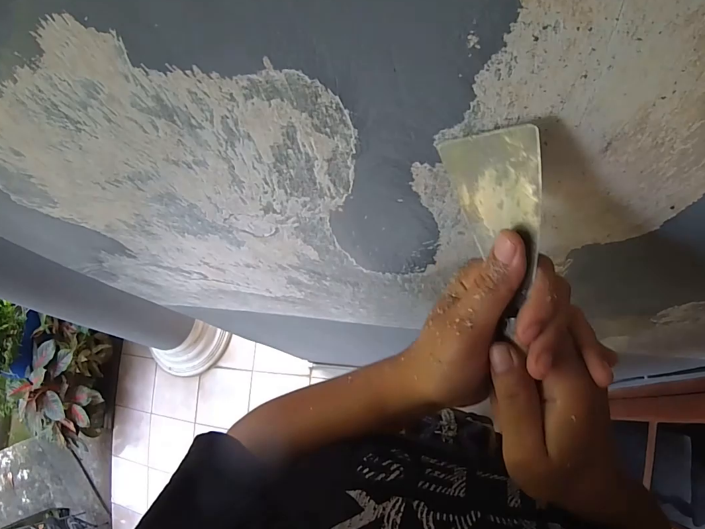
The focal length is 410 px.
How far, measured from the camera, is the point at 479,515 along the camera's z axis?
0.196 metres

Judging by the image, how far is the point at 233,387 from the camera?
1.891 m

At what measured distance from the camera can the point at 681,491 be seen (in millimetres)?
1035

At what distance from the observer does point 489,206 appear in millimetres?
188

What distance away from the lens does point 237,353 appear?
1876 millimetres

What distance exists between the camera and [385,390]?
0.812 feet

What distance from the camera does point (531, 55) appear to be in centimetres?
13.2

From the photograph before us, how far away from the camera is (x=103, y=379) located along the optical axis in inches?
71.60

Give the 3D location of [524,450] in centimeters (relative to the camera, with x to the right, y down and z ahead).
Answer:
(8.9, 9.4, 17.9)

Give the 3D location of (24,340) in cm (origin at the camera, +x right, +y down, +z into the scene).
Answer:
(-156.9, 27.9, 144.6)

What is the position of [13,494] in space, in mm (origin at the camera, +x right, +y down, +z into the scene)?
(-2046, 1208, 1459)

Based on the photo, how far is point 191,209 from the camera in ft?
1.046
